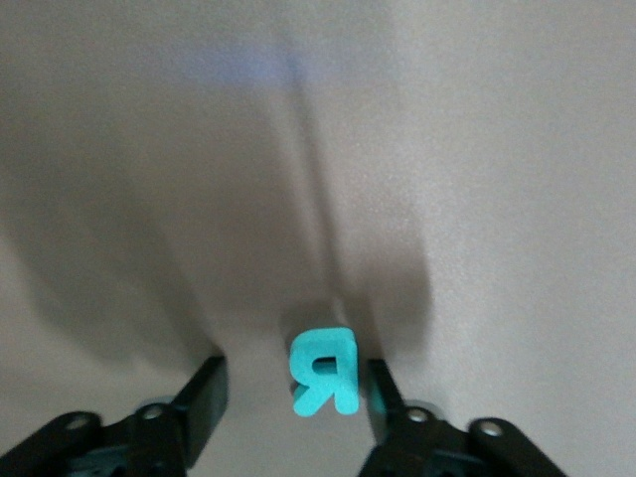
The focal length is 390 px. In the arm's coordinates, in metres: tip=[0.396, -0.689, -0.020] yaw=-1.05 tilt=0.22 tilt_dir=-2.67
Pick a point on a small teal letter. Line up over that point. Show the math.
Small teal letter: at (323, 355)
Going straight down, the gripper lands at: (297, 388)
Offset right in the image ~ 0.012 m
Offset up in the image ~ 0.030 m
Image right, in the arm's axes = (cos(yaw), sin(yaw)) = (cos(-1.05), sin(-1.05)) = (0.498, -0.867)
Image up, in the arm's axes = (-sin(yaw), cos(yaw)) = (0.867, 0.498)
Move = offset right * image right + offset up * image up = 0.012 * (0.498, -0.867) + 0.030 * (0.867, 0.498) = (0.032, 0.005) m
New position = tip + move = (0.396, -0.689) + (0.032, 0.005) = (0.428, -0.684) m
Distance to move = sqrt(0.032**2 + 0.005**2) = 0.032 m
Lined up already (within 0.02 m)? 0.032 >= 0.02, so no
